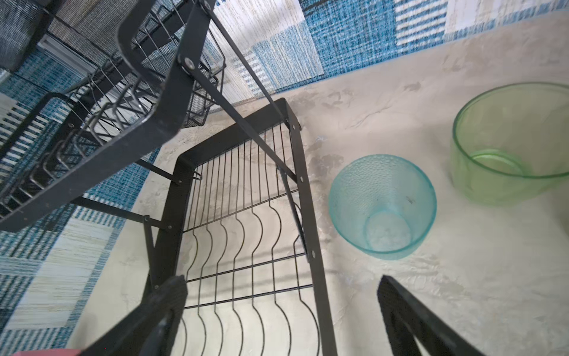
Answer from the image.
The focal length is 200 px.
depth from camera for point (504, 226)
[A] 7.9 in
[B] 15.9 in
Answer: A
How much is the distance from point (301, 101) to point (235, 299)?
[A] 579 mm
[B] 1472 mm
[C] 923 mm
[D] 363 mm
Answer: D
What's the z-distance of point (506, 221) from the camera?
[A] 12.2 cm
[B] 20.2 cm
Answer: B
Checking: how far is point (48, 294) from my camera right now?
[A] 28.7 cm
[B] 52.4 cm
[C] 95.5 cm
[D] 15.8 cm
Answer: B
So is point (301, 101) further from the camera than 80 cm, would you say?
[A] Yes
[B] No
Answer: B
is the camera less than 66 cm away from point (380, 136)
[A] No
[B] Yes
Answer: B
